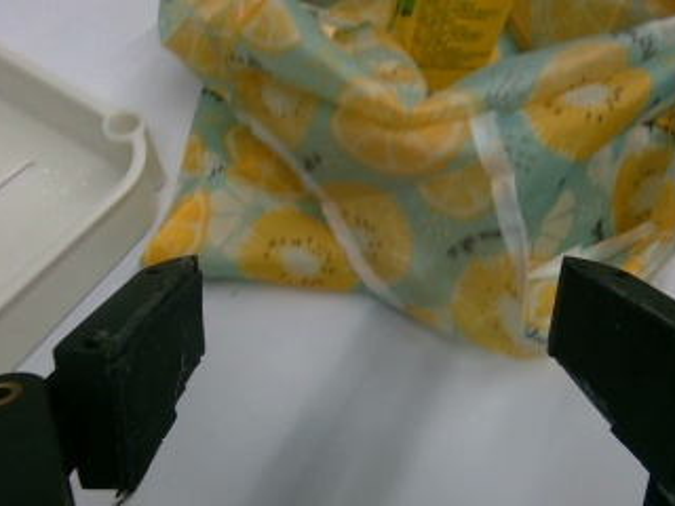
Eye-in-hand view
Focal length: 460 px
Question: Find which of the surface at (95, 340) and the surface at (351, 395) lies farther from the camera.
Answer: the surface at (351, 395)

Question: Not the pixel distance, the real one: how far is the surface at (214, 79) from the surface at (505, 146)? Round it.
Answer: 0.12 m

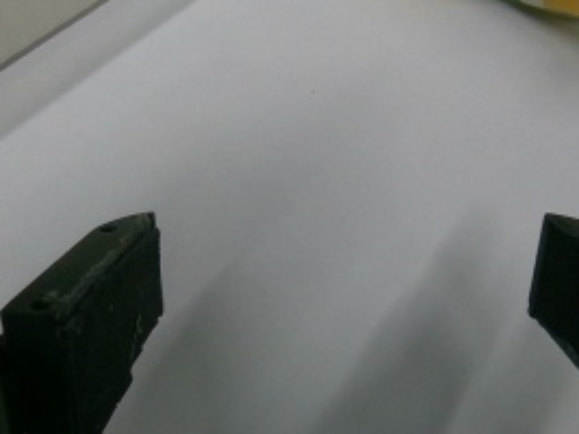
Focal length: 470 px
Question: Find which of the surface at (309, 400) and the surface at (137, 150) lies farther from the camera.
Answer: the surface at (137, 150)

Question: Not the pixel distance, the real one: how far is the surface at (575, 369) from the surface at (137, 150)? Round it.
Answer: 0.13 m

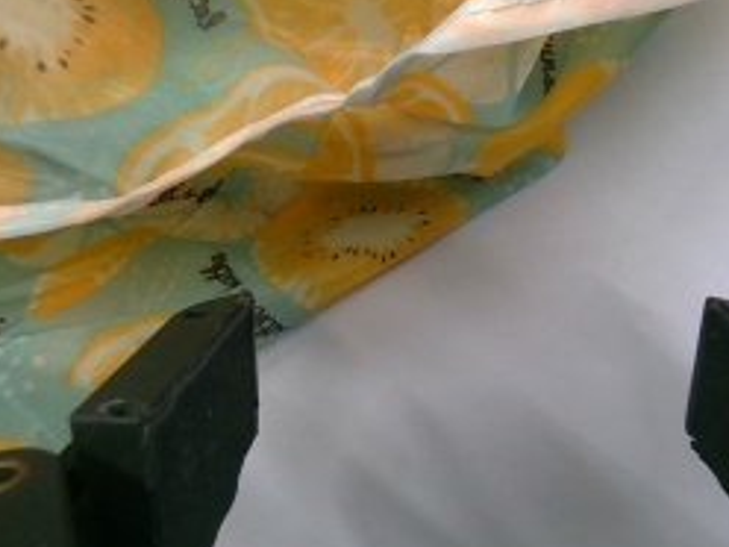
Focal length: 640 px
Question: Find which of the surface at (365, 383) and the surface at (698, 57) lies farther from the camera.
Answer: the surface at (698, 57)

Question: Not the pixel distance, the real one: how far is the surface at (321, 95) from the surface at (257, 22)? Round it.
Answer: 0.04 m

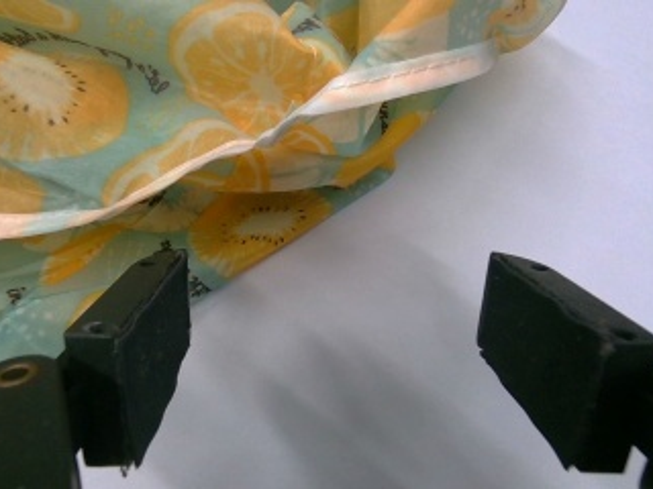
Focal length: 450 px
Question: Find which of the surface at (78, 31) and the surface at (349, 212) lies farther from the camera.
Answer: the surface at (349, 212)

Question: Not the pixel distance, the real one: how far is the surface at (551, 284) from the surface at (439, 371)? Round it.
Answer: 0.06 m

